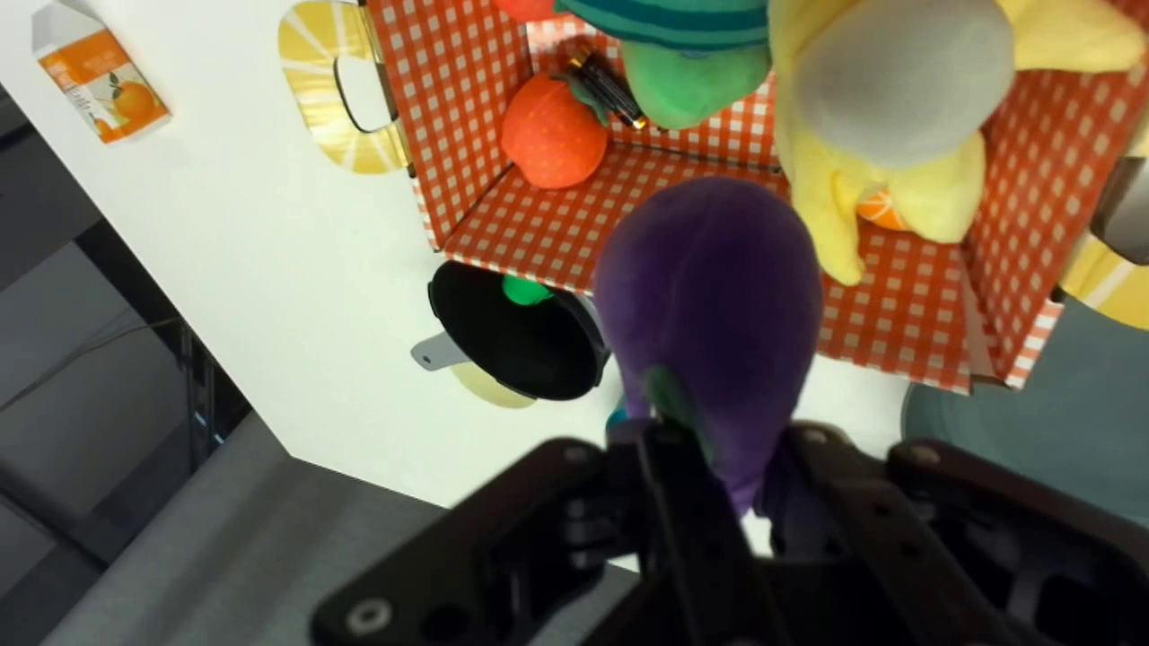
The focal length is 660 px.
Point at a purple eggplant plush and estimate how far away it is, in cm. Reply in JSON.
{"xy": [709, 269], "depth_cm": 14.1}
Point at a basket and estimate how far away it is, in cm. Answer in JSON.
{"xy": [897, 336], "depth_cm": 26.8}
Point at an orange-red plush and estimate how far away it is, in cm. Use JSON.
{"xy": [552, 134], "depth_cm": 32.2}
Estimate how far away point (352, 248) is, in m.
0.563
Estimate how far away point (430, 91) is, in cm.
30.1
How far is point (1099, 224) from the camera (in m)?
0.195
